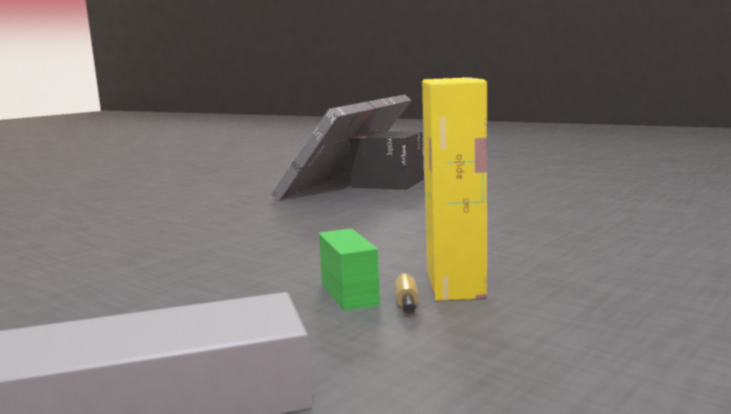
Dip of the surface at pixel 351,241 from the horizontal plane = 0°
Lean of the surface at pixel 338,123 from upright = 40°
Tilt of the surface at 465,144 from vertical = 0°
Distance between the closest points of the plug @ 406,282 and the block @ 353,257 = 0.007 m
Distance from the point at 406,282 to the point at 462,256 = 0.027 m
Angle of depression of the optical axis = 13°
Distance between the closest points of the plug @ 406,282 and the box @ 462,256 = 0.008 m
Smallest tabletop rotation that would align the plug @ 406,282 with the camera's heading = 0°
